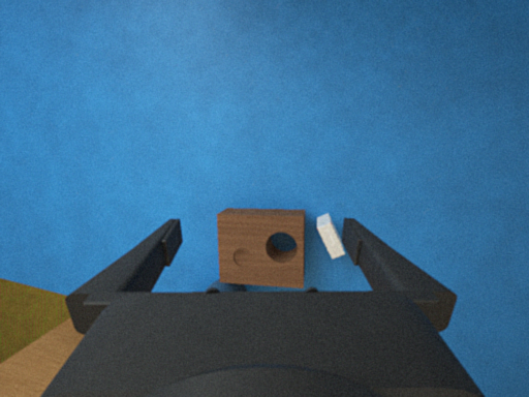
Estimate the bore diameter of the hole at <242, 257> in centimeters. 3
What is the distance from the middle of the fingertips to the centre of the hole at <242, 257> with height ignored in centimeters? 11
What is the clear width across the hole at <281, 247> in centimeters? 4
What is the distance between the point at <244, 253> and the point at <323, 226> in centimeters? 11
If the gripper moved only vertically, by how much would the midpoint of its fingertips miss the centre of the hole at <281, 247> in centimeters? 7
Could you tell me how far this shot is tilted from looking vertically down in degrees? 14
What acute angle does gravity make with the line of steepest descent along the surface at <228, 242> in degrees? 90
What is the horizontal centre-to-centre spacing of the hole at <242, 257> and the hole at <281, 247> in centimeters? 5
